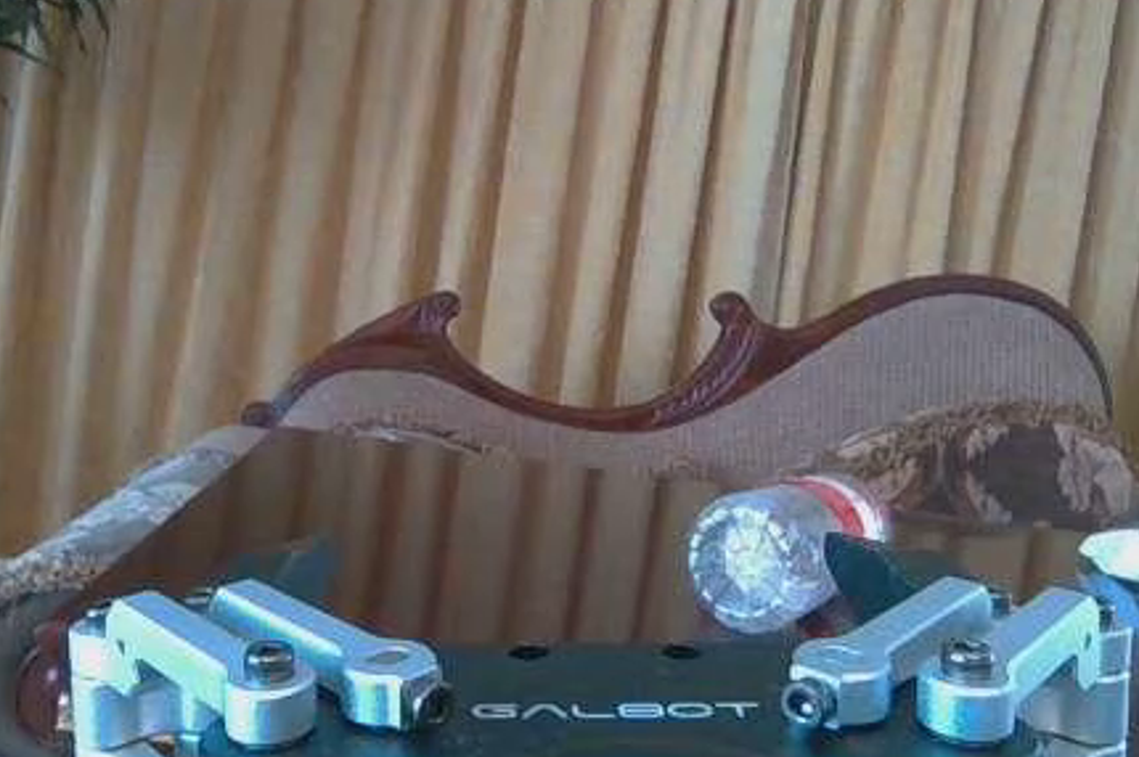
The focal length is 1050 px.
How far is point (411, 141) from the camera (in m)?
2.504
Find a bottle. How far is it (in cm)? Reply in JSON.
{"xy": [756, 538], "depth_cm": 47.8}
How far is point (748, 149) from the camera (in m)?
2.514
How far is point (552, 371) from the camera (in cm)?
256.1
